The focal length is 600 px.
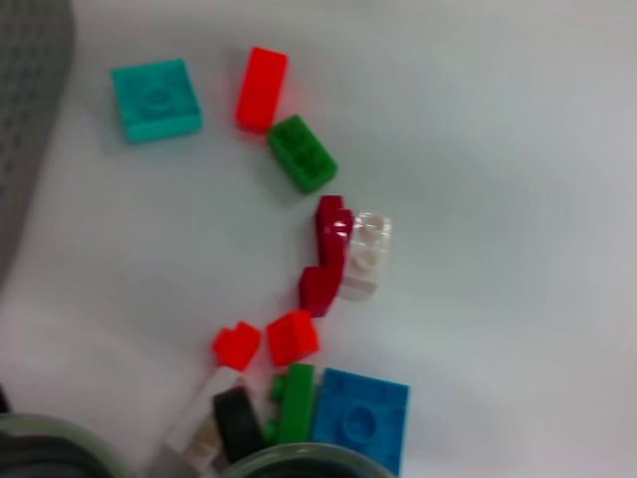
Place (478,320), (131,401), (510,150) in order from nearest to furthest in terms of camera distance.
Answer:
1. (131,401)
2. (478,320)
3. (510,150)

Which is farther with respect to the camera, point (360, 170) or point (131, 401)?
point (360, 170)

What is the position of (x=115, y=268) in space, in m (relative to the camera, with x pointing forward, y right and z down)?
(0.232, -0.075, 0.010)

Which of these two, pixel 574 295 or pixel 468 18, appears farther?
pixel 468 18

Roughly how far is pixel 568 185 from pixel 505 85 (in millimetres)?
60

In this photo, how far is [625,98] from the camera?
30.6cm

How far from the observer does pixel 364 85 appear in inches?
11.32

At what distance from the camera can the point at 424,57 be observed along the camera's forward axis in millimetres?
300

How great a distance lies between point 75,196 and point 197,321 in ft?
0.23

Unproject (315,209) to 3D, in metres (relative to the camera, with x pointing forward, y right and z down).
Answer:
(0.256, 0.001, -0.014)

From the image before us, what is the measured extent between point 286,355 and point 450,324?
0.226 feet

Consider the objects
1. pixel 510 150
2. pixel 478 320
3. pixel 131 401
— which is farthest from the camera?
pixel 510 150

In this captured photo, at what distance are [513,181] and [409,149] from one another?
49 millimetres

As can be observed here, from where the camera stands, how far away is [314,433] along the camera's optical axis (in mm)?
207

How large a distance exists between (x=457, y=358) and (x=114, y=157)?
16.1 cm

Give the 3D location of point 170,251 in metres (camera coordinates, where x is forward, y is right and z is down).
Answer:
(0.238, -0.056, 0.003)

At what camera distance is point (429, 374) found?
23.2cm

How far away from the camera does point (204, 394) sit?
0.21 meters

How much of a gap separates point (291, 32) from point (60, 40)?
4.18 inches

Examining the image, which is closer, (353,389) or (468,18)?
(353,389)

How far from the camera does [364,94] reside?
285 mm

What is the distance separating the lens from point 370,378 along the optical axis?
0.715ft

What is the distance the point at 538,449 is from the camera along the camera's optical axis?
8.89 inches
